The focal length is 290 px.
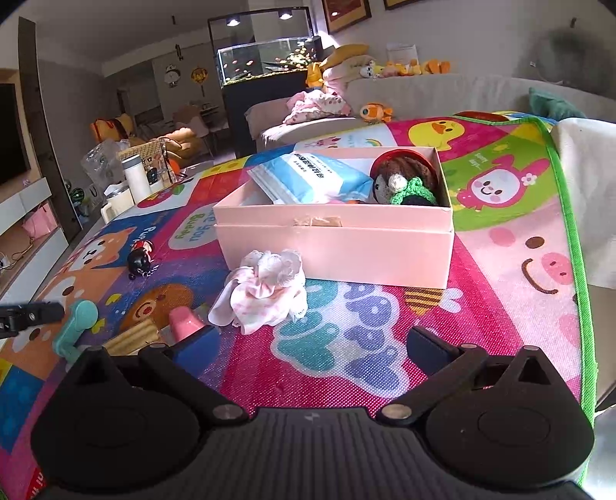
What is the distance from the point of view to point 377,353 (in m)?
0.170

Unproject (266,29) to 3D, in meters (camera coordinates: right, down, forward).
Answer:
(-0.598, -2.963, 2.762)

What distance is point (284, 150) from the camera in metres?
0.556

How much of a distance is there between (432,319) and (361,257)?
2.75 inches

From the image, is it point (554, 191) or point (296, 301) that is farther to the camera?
point (554, 191)

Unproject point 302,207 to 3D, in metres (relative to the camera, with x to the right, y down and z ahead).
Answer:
(-0.007, -0.039, 0.209)

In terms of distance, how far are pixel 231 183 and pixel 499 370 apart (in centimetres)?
50.9

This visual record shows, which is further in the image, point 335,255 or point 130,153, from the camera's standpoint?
point 130,153

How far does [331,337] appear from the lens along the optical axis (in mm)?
187

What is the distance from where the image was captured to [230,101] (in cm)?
207.0

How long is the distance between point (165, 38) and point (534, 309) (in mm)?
6040

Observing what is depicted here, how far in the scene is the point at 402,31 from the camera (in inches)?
50.83

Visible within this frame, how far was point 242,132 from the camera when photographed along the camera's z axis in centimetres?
221.9

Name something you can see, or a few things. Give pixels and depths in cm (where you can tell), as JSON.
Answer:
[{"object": "blue packet", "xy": [308, 179], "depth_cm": 24.5}, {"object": "pink cap", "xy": [184, 322]}, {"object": "pink box", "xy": [334, 245], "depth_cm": 21.5}, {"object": "knitted doll", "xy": [404, 181], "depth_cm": 21.9}]

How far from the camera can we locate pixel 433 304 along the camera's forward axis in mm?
195

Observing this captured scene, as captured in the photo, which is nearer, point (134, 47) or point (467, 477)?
point (467, 477)

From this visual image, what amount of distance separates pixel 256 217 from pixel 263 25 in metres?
3.954

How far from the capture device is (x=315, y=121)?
1739mm
